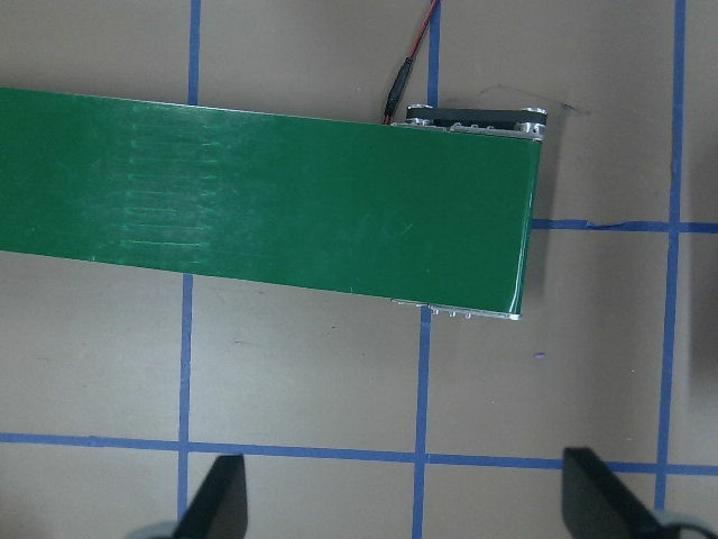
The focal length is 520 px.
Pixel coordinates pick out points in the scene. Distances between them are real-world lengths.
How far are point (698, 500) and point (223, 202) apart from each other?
1.816 ft

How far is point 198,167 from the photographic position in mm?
462

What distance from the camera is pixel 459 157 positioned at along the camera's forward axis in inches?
17.78

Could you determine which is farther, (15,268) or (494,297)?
(15,268)

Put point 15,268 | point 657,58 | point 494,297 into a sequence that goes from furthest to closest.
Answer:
point 15,268
point 657,58
point 494,297

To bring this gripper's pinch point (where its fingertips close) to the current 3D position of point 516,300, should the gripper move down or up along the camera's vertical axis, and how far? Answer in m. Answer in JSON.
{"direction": "up", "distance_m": 0.030}

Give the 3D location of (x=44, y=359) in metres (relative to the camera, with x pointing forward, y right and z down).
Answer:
(0.548, -0.341, 0.099)

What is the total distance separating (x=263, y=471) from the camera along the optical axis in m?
0.542

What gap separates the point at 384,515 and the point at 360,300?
0.226 meters

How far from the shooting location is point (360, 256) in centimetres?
45.7

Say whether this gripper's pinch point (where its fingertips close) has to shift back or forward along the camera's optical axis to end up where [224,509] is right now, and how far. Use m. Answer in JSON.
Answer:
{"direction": "back", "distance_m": 0.036}

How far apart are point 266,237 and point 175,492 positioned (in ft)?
0.986

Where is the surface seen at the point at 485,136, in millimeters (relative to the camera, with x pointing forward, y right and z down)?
(449, 103, -112)

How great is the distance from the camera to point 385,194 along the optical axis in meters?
0.456

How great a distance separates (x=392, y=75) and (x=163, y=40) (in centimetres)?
23.8

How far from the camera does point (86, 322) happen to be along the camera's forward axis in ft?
1.786

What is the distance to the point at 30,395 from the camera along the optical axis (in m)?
0.550

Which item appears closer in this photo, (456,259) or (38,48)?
(456,259)

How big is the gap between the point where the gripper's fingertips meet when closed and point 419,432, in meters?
0.392

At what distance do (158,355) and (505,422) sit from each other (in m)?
0.365

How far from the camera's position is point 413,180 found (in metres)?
0.454

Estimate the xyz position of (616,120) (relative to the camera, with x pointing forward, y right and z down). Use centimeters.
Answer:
(51.4, 24.9, -14.4)

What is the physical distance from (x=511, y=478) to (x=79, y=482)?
17.95 inches

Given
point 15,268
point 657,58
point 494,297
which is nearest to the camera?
point 494,297

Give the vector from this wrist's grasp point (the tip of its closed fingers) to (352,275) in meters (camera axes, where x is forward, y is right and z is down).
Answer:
(0.298, -0.022, -0.052)

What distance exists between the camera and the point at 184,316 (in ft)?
1.769
